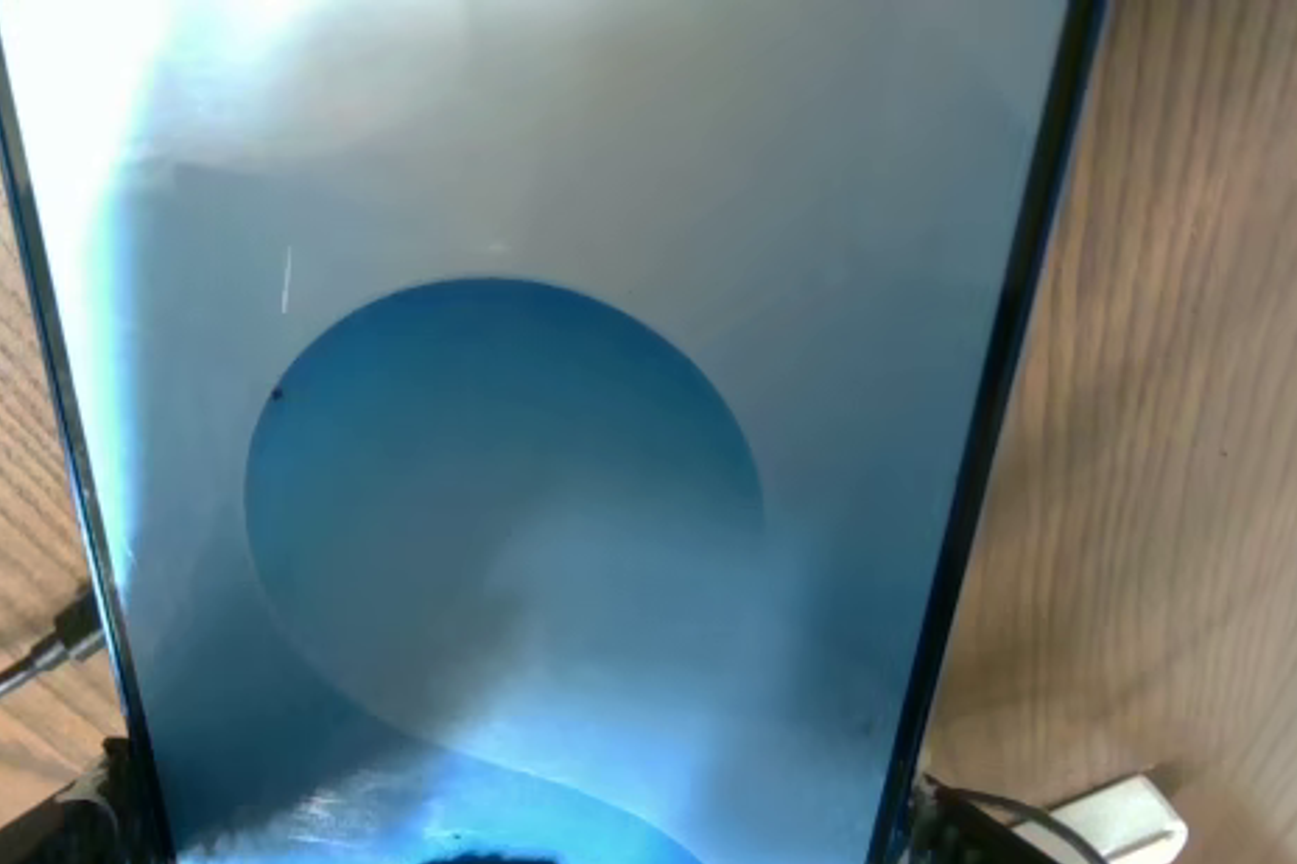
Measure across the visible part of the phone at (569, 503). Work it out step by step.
True size ~ 7.7 cm
Opposite edges: (79, 503), (979, 503)
Apparent size = 979 - 79 = 900 px
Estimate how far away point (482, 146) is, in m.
0.066
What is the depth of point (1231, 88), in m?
0.176
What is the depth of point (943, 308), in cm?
7.0
